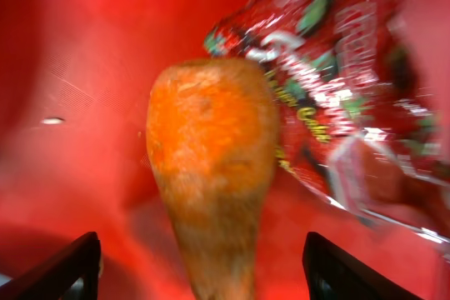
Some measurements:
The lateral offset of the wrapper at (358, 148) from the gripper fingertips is 6 centimeters to the right.
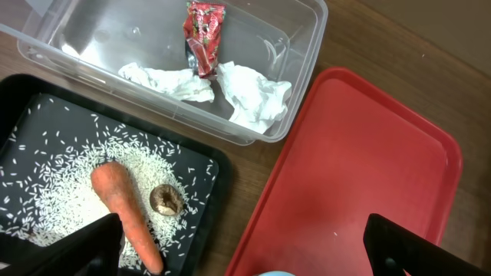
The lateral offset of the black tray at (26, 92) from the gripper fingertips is 26 centimeters to the left.
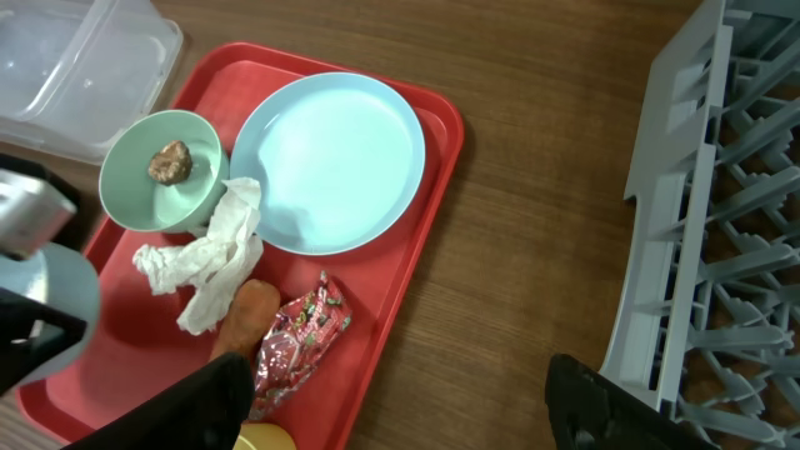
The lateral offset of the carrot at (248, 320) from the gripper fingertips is 12 centimeters to the left.
